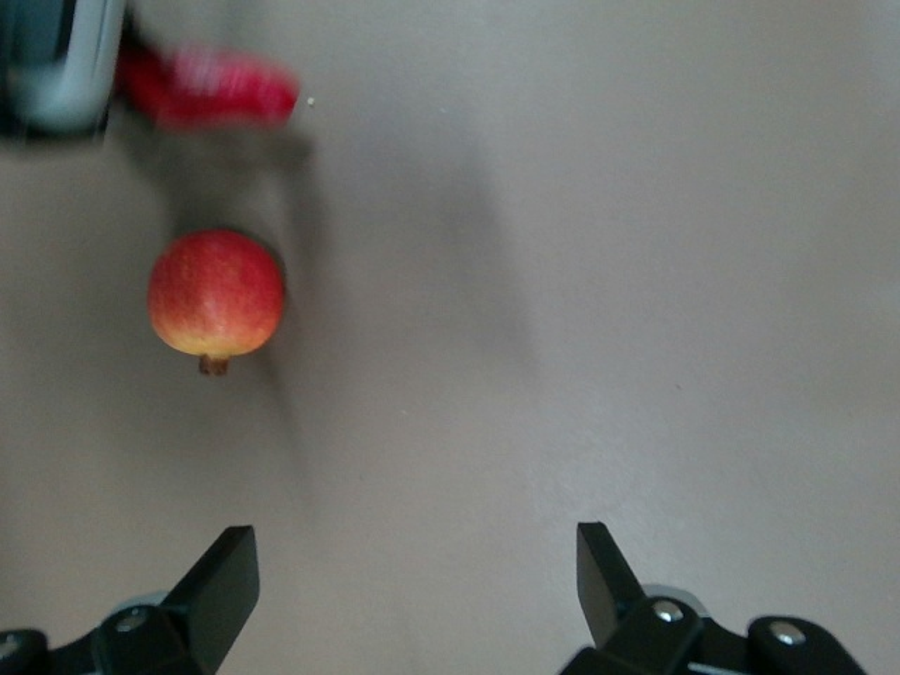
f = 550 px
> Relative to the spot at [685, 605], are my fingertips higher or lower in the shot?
higher
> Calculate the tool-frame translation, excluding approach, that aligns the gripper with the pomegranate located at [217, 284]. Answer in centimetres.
left: 11.9, up: 7.4
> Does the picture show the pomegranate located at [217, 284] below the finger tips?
no
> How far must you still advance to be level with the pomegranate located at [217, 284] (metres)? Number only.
0.147
